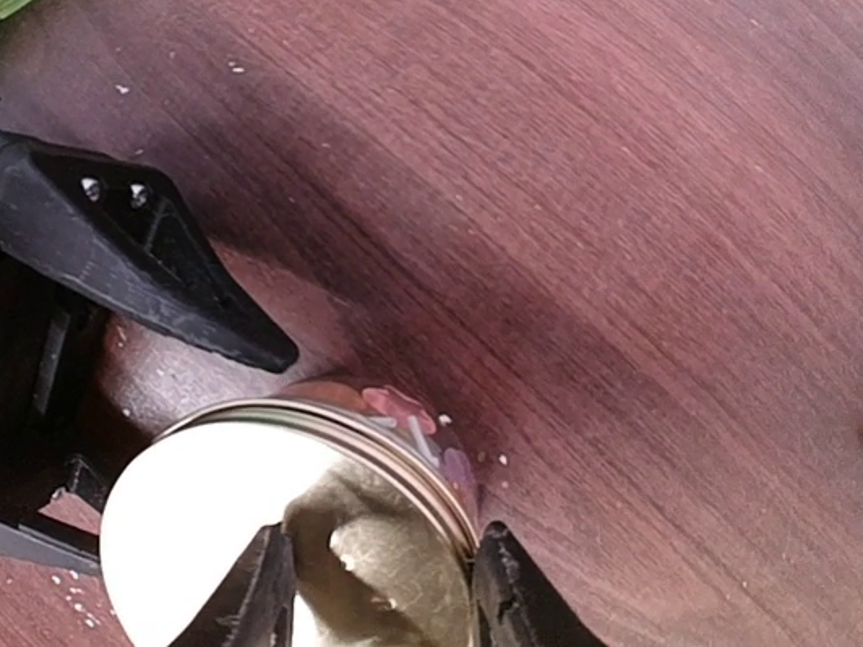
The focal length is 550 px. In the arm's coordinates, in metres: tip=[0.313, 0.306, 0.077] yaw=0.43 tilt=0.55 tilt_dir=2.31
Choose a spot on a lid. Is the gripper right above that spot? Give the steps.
Lid: at (382, 582)
Going straight down, the gripper lands at: (382, 549)
Offset right in the picture: about 0.000 m
Offset up in the picture: about -0.008 m
Picture right, in the arm's axes = (cos(yaw), sin(yaw)) = (cos(0.43), sin(0.43)) = (0.909, 0.417)
Picture up, in the arm's axes = (-sin(yaw), cos(yaw)) = (-0.417, 0.909)
Move = offset right * picture right + offset up * picture up = 0.000 * (0.909, 0.417) + (-0.008) * (-0.417, 0.909) = (0.003, -0.007) m
Target = tip + move = (0.313, 0.306) + (0.003, -0.007) = (0.316, 0.299) m
Length of the move = sqrt(0.003^2 + (-0.007)^2) = 0.008 m
Lined up (within 0.02 m)? 0.008 < 0.02, so yes
